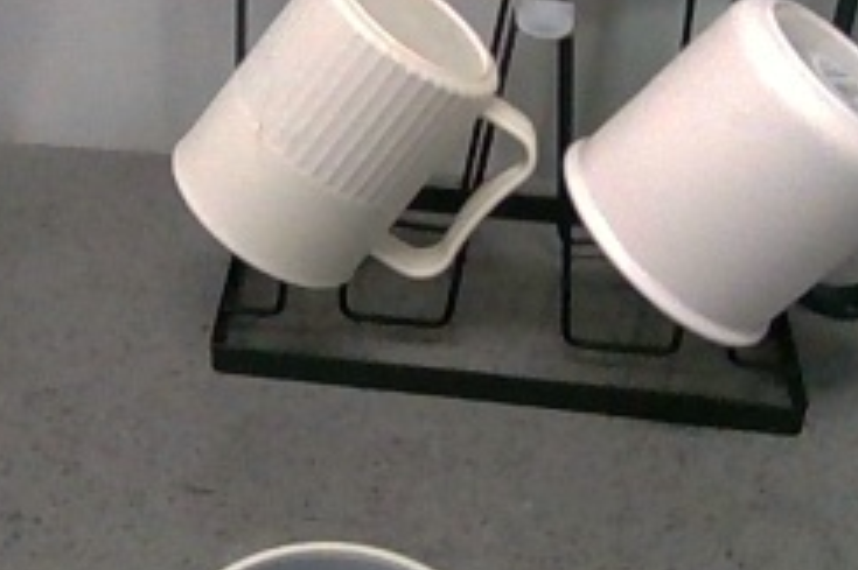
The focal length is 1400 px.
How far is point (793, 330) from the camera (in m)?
0.569
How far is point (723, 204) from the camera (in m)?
0.448
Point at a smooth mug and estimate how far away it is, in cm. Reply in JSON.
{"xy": [754, 162], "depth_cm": 43.9}
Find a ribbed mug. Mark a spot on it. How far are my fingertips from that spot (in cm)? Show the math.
Where the fingertips would meet: at (339, 473), depth ~ 10.0 cm
Ribbed mug: at (334, 117), depth ~ 46.8 cm
Forward = object depth - fingertip depth = 46.8 - 10.0 = 36.8 cm
Right of the fingertips ~ 2.7 cm
Down from the fingertips ~ -3.7 cm
Straight-line distance = sqrt(forward**2 + right**2 + down**2) = sqrt(36.8**2 + 2.7**2 + (-3.7)**2) = 37.1 cm
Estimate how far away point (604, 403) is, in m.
0.525
